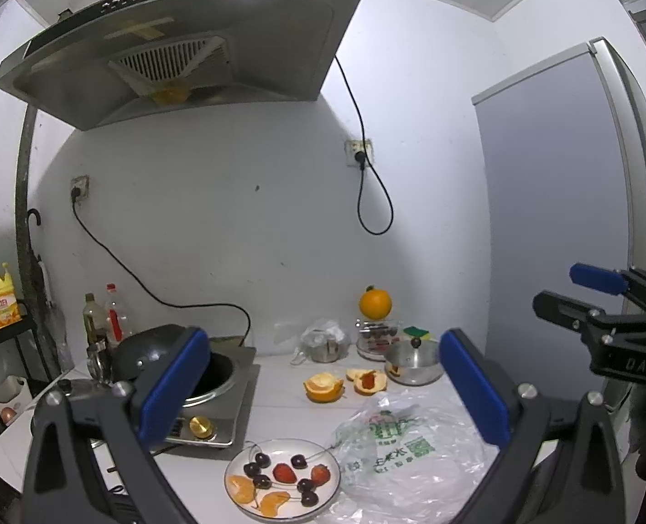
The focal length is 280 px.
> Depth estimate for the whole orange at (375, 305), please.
Around 0.766 m.
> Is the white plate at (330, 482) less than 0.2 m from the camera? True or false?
False.
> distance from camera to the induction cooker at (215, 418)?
Around 0.429 m.
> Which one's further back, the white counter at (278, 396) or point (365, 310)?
Point (365, 310).
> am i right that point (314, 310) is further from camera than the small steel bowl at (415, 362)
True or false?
True.
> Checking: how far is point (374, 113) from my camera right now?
Around 0.862 m.
